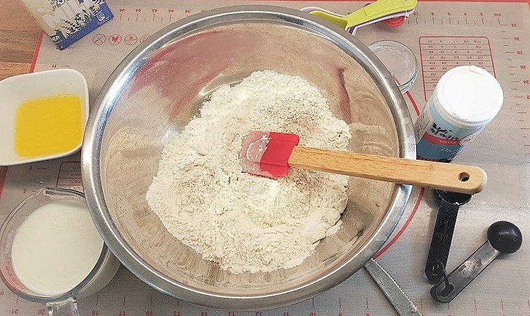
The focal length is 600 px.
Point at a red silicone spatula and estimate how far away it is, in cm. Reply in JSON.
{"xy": [353, 164], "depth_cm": 50.8}
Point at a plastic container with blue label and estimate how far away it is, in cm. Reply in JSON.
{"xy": [457, 112], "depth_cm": 51.0}
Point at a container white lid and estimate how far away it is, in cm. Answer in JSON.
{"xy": [468, 96], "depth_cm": 51.7}
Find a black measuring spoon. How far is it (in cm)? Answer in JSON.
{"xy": [443, 233], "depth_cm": 57.4}
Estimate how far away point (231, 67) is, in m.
0.66
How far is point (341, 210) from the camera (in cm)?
57.8
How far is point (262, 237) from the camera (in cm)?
56.7
